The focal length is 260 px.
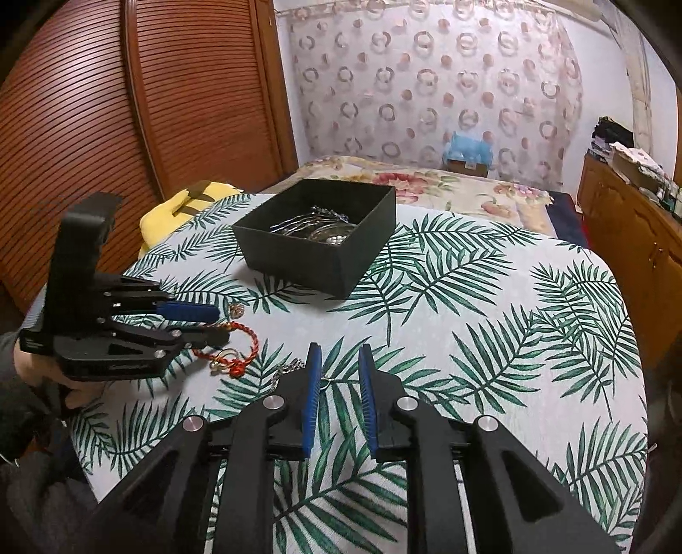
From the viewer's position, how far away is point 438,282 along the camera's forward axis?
23.4 centimetres

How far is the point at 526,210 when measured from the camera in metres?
0.908

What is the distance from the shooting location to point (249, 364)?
19.0 centimetres

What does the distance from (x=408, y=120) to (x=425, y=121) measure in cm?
13.5

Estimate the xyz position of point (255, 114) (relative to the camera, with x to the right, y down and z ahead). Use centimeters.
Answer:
(-42.6, -82.1, 109.1)

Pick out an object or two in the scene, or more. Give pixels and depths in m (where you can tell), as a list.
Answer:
- wooden cabinet (632,239)
- louvred door (128,128)
- yellow cloth (177,205): 0.648 m
- tablecloth (491,341): 0.177 m
- black box (337,260): 0.203 m

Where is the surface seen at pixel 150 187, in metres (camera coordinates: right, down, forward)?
(-0.707, -0.343, 0.753)

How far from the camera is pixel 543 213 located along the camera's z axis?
88.1cm

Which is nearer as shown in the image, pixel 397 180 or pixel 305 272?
pixel 305 272

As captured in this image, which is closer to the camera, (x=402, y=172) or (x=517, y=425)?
(x=517, y=425)

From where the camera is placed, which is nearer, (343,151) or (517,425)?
(517,425)

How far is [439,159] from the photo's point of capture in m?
1.842

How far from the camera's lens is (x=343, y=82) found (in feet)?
5.629

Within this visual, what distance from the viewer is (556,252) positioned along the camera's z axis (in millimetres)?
243

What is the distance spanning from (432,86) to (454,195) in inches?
46.22

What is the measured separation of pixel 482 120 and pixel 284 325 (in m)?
2.084

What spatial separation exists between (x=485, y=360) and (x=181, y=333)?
0.226m

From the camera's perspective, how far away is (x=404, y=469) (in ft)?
0.392
